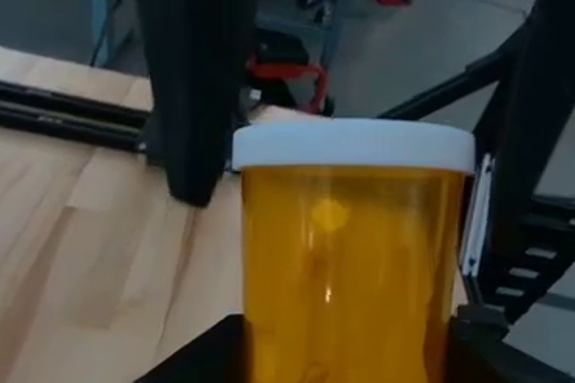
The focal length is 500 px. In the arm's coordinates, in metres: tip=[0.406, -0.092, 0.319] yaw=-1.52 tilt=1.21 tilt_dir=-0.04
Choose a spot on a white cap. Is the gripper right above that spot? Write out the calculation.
White cap: at (367, 142)
Going straight down, the gripper lands at: (346, 343)
Offset right in the image ~ -0.011 m, after correcting for the viewing angle (in raw pixels, the point is right of the landing spot)
Offset up in the image ~ 0.004 m
Image right, in the arm's axes = (cos(yaw), sin(yaw)) = (cos(-1.52), sin(-1.52)) = (0.051, -0.999)
Image up, in the arm's axes = (-sin(yaw), cos(yaw)) = (0.999, 0.051)
Move = offset right * image right + offset up * image up = -0.011 * (0.051, -0.999) + 0.004 * (0.999, 0.051) = (0.003, 0.011) m
Goal = tip + move = (0.406, -0.092) + (0.003, 0.011) = (0.409, -0.081) m
Distance to move = sqrt(0.003**2 + 0.011**2) = 0.011 m
Lined up (within 0.02 m)? 0.011 < 0.02, so yes
